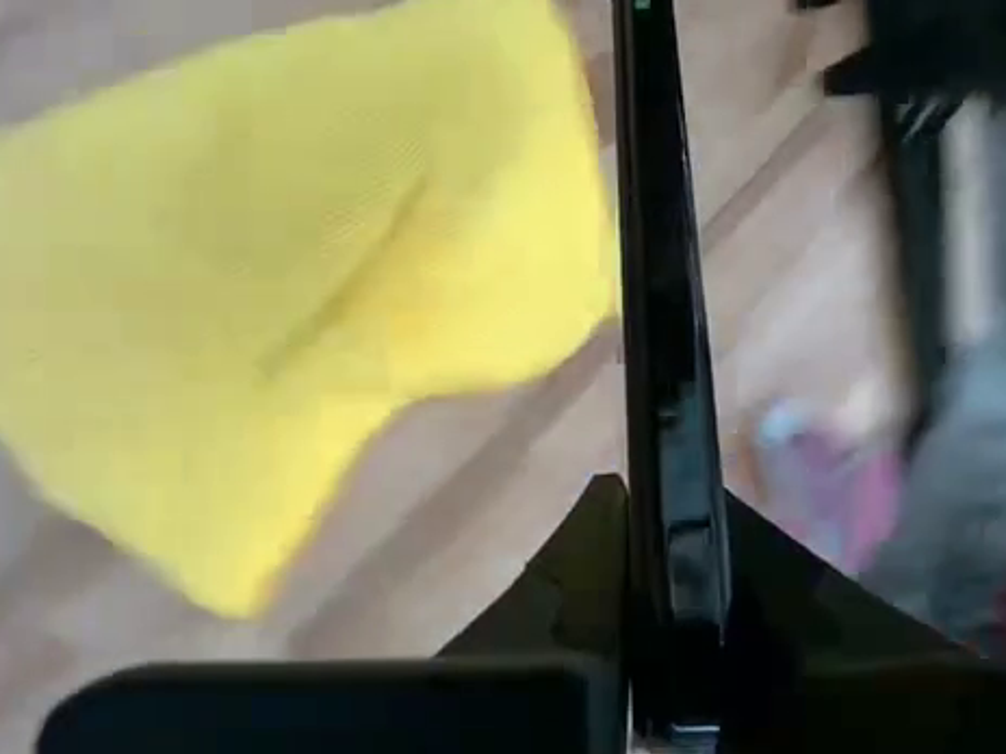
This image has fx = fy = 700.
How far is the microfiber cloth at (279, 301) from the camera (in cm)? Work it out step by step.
True size ≈ 12.7 cm
Opposite edges: (187, 61), (344, 468)
Size in the image = √((344 − 187)² + (468 − 61)²) = 436 px
Depth = focal length × true size ÷ size in the image = 700 × 12.7 ÷ 436 = 20.4 cm
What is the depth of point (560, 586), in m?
0.07
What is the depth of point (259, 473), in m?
0.21
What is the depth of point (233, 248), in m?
0.20
